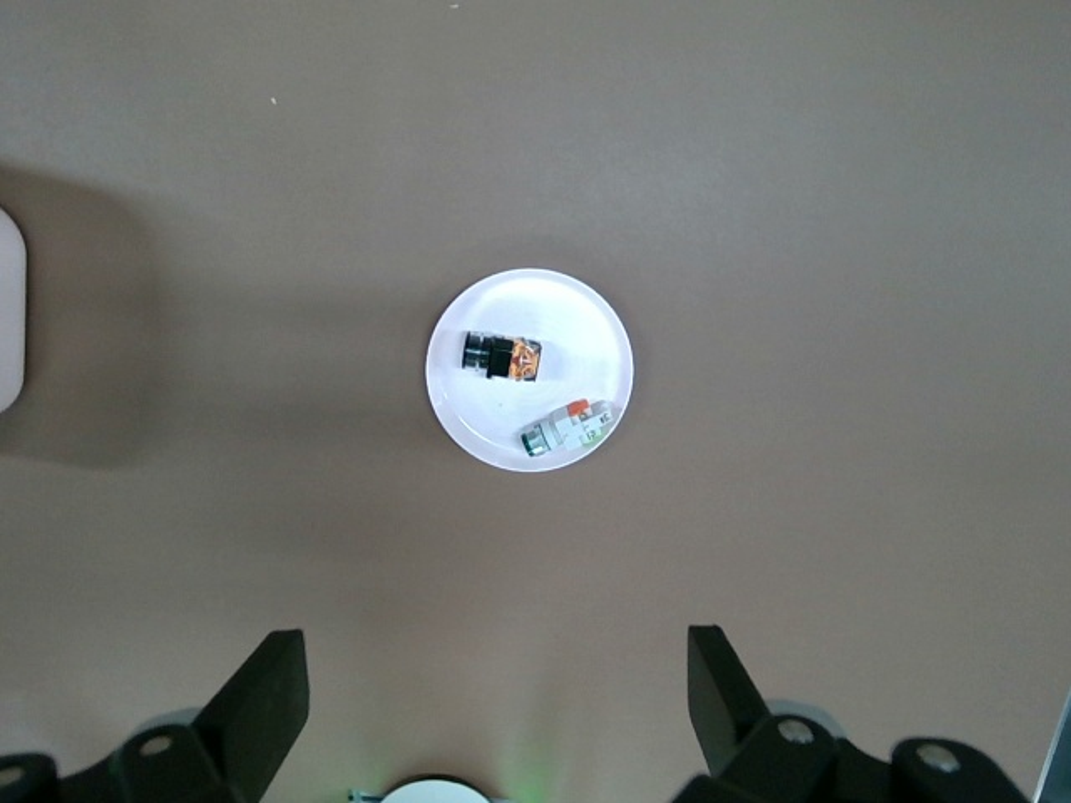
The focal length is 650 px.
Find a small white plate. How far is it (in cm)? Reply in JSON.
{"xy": [541, 305], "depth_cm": 57.3}
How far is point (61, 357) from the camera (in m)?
0.582
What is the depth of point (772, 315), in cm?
58.4
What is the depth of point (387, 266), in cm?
56.8
